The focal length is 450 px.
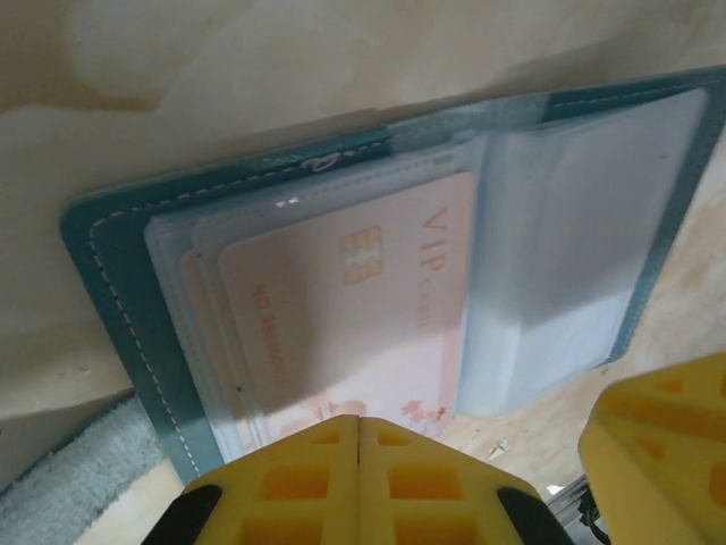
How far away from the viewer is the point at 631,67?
118 mm

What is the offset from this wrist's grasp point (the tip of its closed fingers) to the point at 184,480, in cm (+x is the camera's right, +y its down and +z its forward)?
(-3.9, 1.1, 0.5)

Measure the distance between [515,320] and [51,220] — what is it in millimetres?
104

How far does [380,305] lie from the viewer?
0.320 ft

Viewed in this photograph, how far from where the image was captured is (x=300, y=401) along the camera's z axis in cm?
10.0

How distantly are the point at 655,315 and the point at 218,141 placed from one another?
22.8cm

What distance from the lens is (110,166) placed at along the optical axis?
0.067 metres

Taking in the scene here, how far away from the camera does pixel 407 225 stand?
9.1cm

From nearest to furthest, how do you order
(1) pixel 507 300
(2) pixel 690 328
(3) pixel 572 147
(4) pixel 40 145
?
(4) pixel 40 145
(3) pixel 572 147
(1) pixel 507 300
(2) pixel 690 328

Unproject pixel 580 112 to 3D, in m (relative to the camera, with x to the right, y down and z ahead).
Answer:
(0.053, -0.039, 0.104)

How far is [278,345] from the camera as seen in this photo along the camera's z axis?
0.291 ft

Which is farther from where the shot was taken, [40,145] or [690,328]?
[690,328]

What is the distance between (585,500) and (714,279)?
7.39 inches

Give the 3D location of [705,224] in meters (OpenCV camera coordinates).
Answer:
(0.155, -0.023, 0.195)

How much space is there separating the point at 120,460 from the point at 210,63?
7.8 centimetres

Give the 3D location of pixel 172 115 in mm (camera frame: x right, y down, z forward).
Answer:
(-28, -25, 68)

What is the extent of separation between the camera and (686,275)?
214 millimetres

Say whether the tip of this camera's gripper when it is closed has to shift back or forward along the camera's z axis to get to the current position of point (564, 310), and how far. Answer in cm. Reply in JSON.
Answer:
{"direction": "forward", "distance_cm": 3.1}

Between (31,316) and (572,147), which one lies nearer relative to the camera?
(31,316)

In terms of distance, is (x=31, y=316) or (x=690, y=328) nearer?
(x=31, y=316)

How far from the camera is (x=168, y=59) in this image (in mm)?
64

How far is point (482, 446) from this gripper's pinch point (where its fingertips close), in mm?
114

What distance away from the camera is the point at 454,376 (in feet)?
0.416

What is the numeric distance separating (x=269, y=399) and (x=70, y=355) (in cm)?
3.8

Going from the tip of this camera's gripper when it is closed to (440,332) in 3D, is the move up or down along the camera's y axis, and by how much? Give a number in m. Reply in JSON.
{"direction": "up", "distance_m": 0.020}

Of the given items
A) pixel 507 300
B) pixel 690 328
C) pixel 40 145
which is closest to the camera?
pixel 40 145

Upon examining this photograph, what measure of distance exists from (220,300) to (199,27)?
4.3 cm
